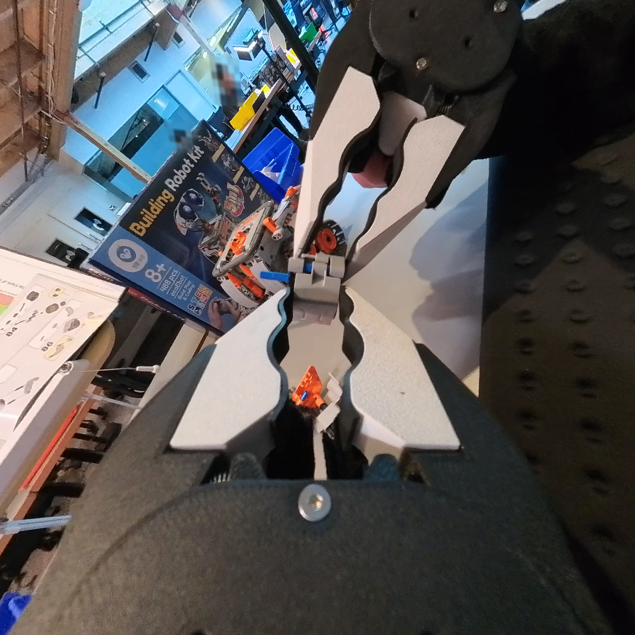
**The small grey brick assembly near <314, 307> or the partly built orange-and-grey model near <250, 247>: which one is nearer the camera?**
the small grey brick assembly

**Between the partly built orange-and-grey model near <250, 247> and pixel <257, 134>, how far is it in mm? Roughly is fine.**
2649mm

**Depth of the dark blue kit box near <172, 240> from the viewer in mm? Roughly is fine.**
412mm

**The dark blue kit box near <172, 240> and the blue axle near <273, 275>: distance in mm? Roughly is fine.**
343mm

**Where along the depth axis is the white table near <429, 275>, counting from the camera in mm? Roughly is fine.**
264mm

**Work out how far the blue axle near <273, 275> is from the camera's viewpoint. I need it in mm. Roughly is fine.**
150mm

**Tell me the distance from the viewpoint to pixel <9, 62>. I need it in mm. Roughly is fine.**
3994mm

